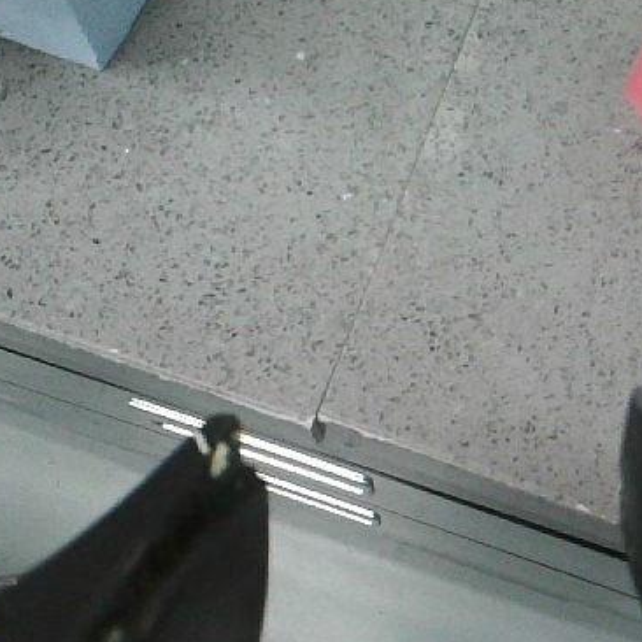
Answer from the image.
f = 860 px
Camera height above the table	0.304 metres
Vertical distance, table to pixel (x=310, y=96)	0.000 metres
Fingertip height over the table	0.185 metres
